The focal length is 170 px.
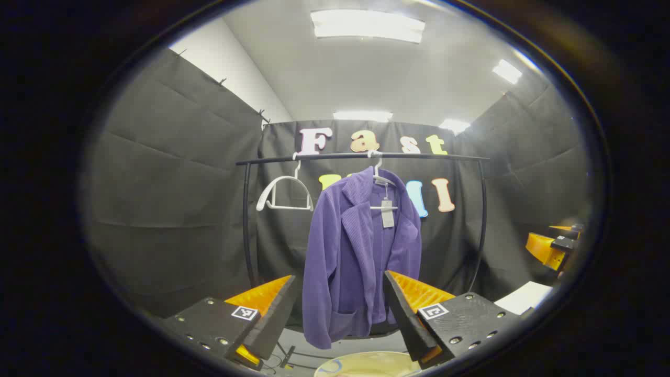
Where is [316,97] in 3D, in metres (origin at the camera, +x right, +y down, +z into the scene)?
(-0.324, -1.985, 2.687)

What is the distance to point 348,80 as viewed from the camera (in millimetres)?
2179

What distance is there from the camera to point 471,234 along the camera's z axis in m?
0.85

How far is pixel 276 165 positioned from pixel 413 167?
1061mm

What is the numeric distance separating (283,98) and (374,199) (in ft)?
10.40

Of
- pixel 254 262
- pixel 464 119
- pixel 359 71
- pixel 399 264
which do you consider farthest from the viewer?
pixel 464 119

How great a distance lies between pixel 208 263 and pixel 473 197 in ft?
6.22

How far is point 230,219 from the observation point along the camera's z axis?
3.300ft

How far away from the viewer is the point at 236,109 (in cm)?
109.2

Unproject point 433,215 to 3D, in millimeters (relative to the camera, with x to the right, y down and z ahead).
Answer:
(654, 185, 953)

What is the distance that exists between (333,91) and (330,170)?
2197 millimetres

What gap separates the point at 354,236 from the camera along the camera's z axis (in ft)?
1.28

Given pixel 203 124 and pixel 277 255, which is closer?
pixel 203 124

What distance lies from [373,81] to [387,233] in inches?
109.01

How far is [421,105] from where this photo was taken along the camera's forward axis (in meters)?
2.50

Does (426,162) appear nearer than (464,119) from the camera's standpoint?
Yes

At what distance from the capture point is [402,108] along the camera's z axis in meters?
2.74

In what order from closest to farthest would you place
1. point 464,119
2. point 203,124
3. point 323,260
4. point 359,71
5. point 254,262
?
point 323,260 < point 203,124 < point 254,262 < point 359,71 < point 464,119

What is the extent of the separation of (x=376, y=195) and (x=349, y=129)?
3.553 feet

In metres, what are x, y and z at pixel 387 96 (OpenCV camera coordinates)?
(0.955, -1.931, 2.473)

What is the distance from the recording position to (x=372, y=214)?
20.49 inches

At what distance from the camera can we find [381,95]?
8.042 feet
